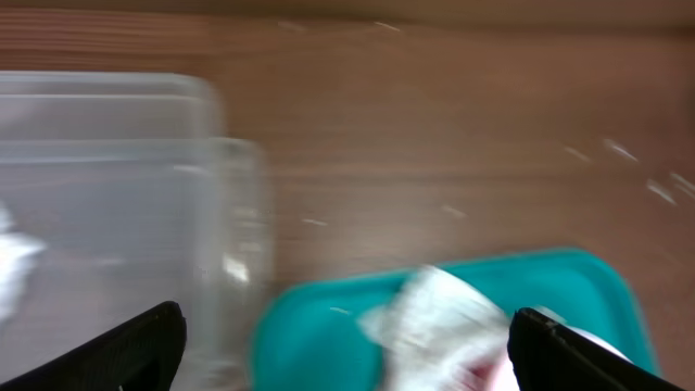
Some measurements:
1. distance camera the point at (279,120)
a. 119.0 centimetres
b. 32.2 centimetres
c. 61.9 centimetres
b.
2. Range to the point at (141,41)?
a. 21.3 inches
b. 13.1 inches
b.
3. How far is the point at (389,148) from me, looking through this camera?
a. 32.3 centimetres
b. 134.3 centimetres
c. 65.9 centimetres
a.
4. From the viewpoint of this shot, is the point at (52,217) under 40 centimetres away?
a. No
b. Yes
b.
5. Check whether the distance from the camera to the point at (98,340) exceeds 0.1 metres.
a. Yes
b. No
b.
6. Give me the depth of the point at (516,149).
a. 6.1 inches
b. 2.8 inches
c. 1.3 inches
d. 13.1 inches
d.
